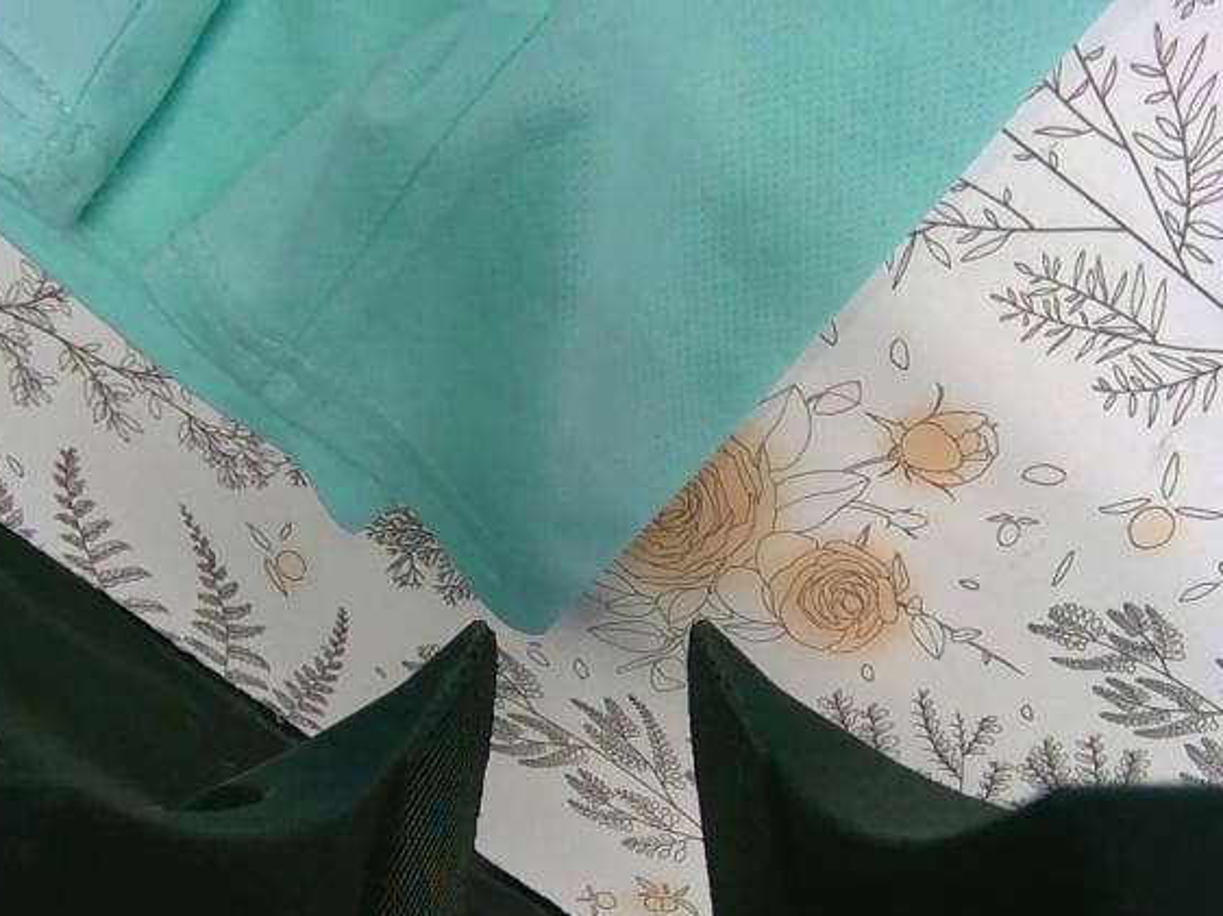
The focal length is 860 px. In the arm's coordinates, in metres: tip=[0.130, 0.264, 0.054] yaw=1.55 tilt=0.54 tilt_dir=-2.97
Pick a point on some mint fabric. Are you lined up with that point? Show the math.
Mint fabric: pixel (492, 255)
Spot straight below the gripper: (608, 573)
Gap right in the image ≈ -0.021 m
Gap up in the image ≈ 0.063 m
Image right, in the arm's axes = (cos(yaw), sin(yaw)) = (cos(1.55), sin(1.55)) = (0.021, 1.000)
Image up, in the arm's axes = (-sin(yaw), cos(yaw)) = (-1.000, 0.021)
Move = gap right × image right + gap up × image up = -0.021 × (0.021, 1.000) + 0.063 × (-1.000, 0.021) = (-0.063, -0.020) m
New position = tip + move = (0.130, 0.264) + (-0.063, -0.020) = (0.067, 0.244) m
Distance to move = √((-0.063)² + (-0.020)²) = 0.066 m
Lined up (within 0.02 m)? 0.066 ≥ 0.02, so no
